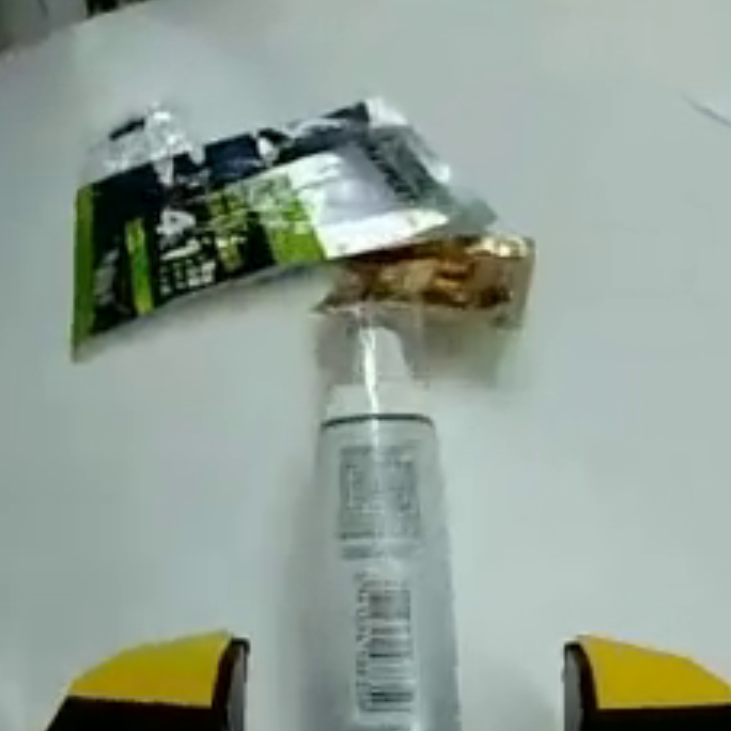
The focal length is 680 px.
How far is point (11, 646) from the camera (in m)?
0.143
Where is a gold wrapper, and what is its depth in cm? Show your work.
Location: (466, 280)
Opposite edges: (341, 265), (526, 282)
Size in pixels = sqrt((526 - 341)^2 + (282 - 265)^2) = 186 px
Physical size ≈ 6.4 cm
Depth = focal length * physical size / size in pixels = 680 * 6.4 / 186 = 23.4 cm
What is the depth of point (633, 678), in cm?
8.8
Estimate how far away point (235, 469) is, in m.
0.182
